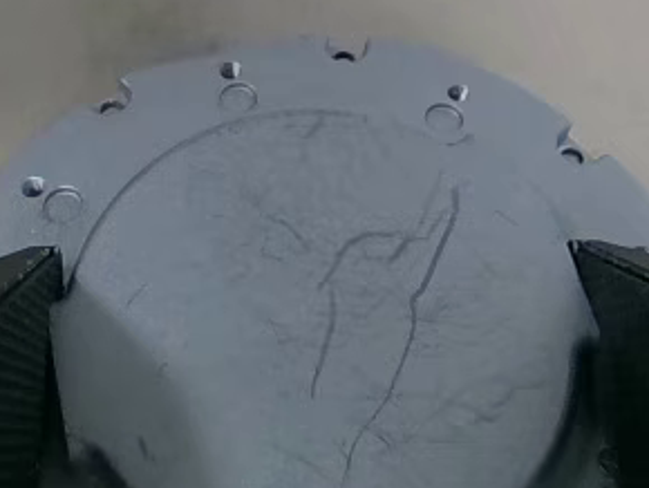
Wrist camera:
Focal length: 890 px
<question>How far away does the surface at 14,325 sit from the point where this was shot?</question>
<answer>3.2 inches</answer>
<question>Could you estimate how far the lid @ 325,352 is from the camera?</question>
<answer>3.7 inches</answer>
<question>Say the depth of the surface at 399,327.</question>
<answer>3.8 inches</answer>
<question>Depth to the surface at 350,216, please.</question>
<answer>4.0 inches</answer>
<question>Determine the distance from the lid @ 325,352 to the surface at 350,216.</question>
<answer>0.6 inches</answer>
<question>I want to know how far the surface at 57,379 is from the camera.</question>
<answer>3.6 inches</answer>
